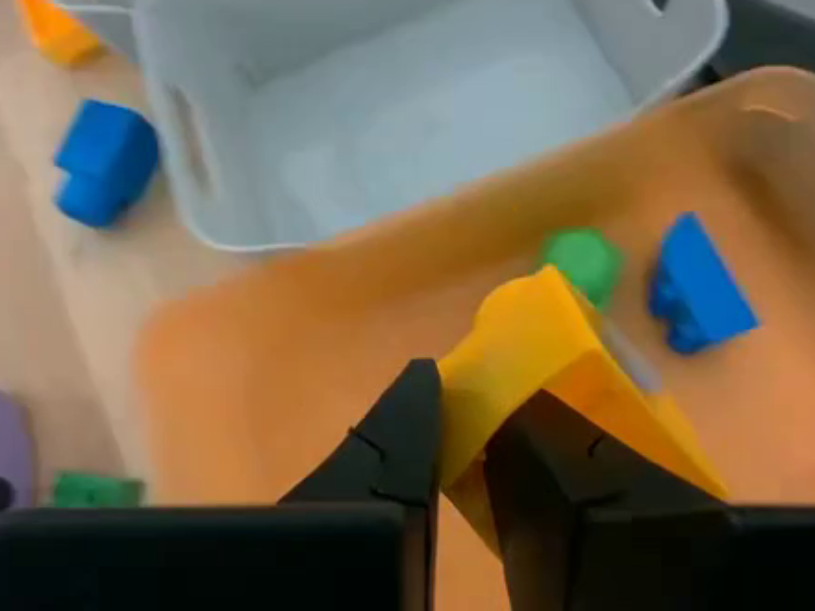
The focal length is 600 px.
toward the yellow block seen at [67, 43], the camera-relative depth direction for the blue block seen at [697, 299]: farther
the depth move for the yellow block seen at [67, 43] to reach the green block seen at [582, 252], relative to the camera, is closer
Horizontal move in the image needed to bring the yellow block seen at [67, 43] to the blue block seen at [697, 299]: right.
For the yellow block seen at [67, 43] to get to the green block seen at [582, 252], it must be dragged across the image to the right.
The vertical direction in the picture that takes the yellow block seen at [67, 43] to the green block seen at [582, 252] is down.
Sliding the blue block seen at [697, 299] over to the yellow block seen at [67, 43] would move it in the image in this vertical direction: up.
